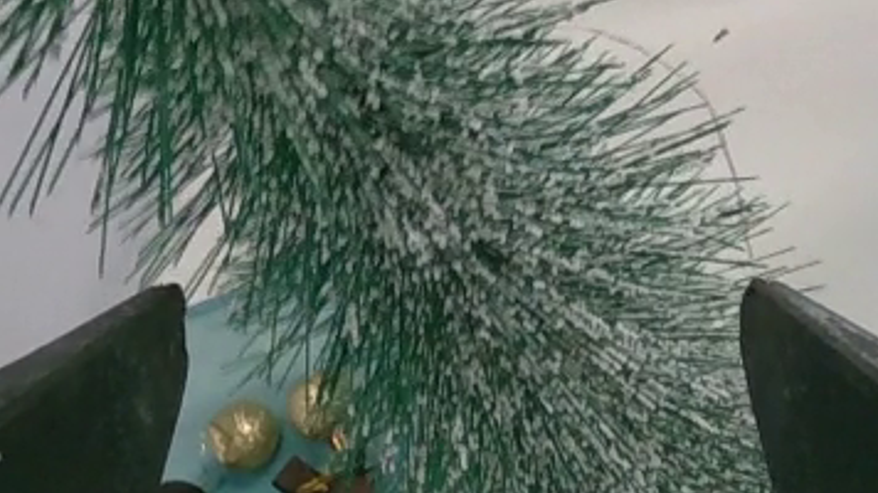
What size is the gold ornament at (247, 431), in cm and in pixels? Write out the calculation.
Physical span ≈ 3.5 cm
Opposite edges: (220, 459), (267, 412)
Span in pixels = √((267 − 220)² + (459 − 412)²) = 66 px
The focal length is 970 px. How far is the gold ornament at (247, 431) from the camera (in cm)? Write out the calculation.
Distance from the camera = focal length × physical span / span in pixels = 970 × 3.5 / 66 = 51.4 cm
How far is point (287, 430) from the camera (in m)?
0.53
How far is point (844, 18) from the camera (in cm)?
49.4
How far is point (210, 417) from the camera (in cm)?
54.6
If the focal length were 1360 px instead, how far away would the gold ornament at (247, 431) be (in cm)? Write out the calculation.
Distance from the camera = focal length × physical span / span in pixels = 1360 × 3.5 / 66 = 72.1 cm
